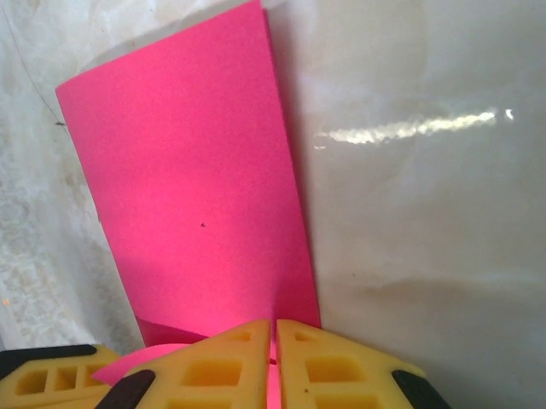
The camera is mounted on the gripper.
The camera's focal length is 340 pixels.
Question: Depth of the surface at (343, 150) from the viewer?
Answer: 6.7 centimetres, roughly.

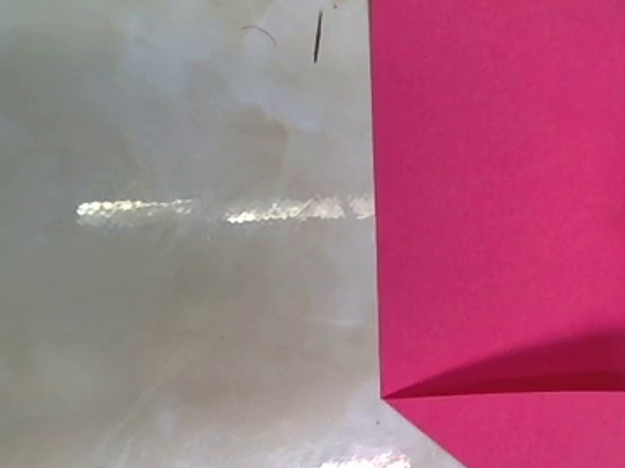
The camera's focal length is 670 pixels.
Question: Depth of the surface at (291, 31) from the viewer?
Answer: 13.5 centimetres, roughly.

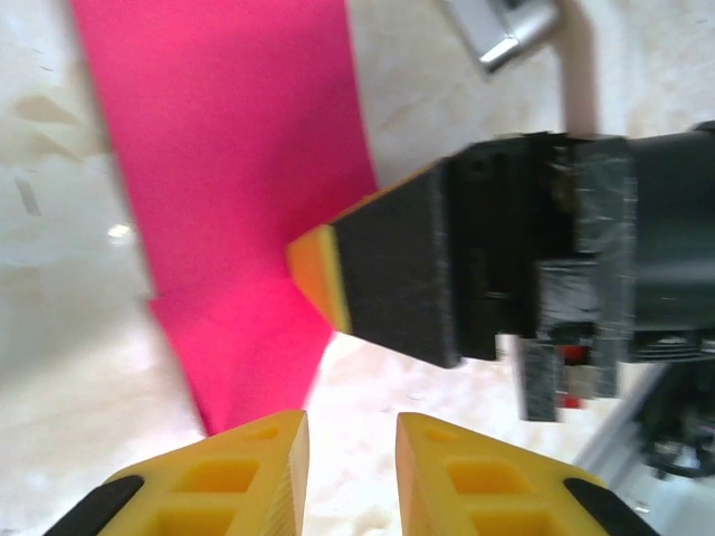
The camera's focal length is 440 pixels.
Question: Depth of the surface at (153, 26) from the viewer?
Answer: 13.6 centimetres, roughly.

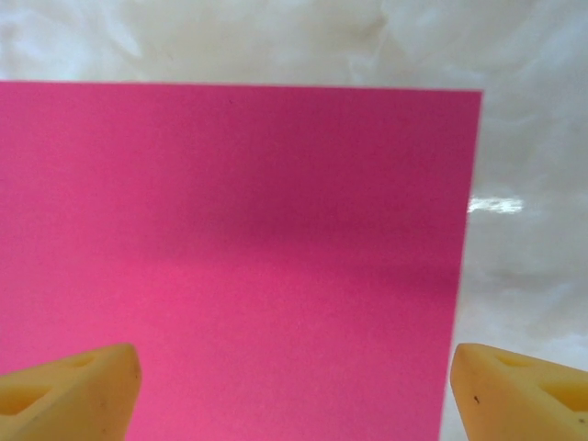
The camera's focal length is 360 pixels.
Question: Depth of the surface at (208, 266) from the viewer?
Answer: 13.1 centimetres, roughly.

